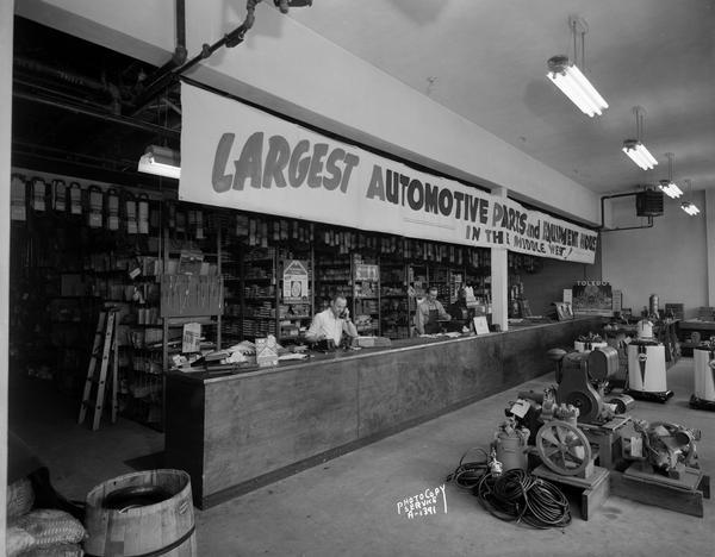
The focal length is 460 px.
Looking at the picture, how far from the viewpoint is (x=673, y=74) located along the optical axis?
15.5ft

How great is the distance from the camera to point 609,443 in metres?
3.57

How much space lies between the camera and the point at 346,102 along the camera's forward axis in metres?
4.09

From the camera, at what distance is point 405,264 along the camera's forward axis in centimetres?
909

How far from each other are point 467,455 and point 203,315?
3190 mm

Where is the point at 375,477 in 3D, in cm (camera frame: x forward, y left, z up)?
(369, -15, -160)

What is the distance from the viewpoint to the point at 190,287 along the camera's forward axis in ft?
16.7

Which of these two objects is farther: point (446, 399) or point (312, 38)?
point (446, 399)

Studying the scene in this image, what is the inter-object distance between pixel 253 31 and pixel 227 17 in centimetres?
24

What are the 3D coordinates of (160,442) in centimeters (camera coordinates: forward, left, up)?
(462, 198, -165)

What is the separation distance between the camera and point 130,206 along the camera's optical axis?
197 inches

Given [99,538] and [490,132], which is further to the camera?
[490,132]

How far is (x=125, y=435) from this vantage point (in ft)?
15.9

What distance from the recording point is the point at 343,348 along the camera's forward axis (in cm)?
475

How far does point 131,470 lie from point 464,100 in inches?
197

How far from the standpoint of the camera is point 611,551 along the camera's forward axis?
2.67 m

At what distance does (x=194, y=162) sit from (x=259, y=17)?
1243 mm

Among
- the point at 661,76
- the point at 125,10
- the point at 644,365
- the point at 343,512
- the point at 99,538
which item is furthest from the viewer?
the point at 644,365

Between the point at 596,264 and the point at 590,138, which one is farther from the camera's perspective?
the point at 596,264

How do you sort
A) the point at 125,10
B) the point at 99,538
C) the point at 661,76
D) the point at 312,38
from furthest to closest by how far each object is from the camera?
1. the point at 661,76
2. the point at 312,38
3. the point at 125,10
4. the point at 99,538

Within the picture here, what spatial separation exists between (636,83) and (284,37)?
12.6 feet

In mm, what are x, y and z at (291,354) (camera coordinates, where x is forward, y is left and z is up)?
(4078, 586, -671)

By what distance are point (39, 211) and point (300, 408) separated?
3.56m
